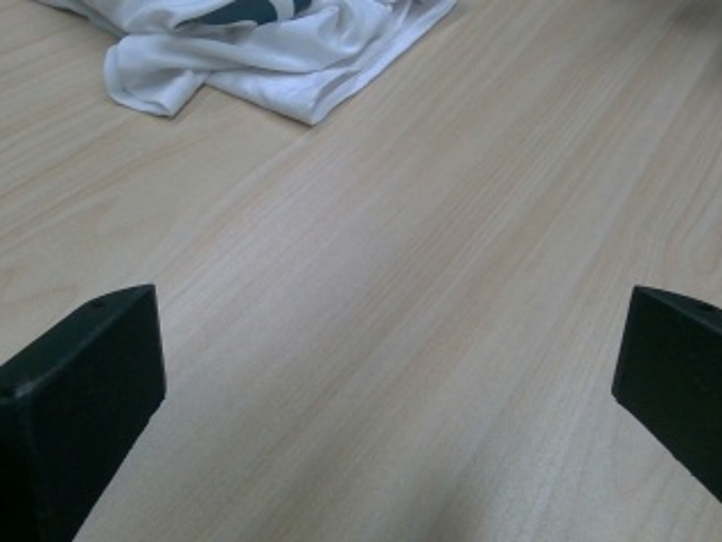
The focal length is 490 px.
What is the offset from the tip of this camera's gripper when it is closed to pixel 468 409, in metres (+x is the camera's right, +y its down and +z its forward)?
(0.027, 0.036, 0.039)

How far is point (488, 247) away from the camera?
0.625 ft

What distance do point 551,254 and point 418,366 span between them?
0.241ft

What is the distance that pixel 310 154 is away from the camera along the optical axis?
0.211 metres

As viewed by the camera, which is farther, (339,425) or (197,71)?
(197,71)

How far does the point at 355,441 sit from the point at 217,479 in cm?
4.0

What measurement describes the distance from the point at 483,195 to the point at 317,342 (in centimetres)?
9.7

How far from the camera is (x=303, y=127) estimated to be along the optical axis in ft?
0.722

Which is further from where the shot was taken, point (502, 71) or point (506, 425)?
point (502, 71)

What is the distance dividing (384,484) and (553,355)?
72mm

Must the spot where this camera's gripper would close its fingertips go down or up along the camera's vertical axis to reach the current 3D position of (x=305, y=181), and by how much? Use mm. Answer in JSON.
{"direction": "up", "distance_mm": 44}

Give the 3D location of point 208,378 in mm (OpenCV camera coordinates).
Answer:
(-47, 33, 150)

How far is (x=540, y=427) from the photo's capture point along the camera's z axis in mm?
152

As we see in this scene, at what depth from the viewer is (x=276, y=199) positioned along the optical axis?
195mm

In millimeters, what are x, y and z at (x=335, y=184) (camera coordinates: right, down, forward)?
(-11, -36, 203)

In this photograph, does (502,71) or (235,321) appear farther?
(502,71)

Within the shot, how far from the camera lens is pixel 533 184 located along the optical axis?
0.212 metres

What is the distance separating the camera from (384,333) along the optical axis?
16.6cm

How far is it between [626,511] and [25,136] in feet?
0.845

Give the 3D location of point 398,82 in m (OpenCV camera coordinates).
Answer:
(0.018, -0.093, 0.243)

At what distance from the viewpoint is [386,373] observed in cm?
15.8

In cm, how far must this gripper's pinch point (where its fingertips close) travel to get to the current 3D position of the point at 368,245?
7.5

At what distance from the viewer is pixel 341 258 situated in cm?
18.1

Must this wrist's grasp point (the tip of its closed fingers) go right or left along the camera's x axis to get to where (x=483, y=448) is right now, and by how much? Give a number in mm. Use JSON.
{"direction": "right", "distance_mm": 31}

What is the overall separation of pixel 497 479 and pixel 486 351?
0.133 feet
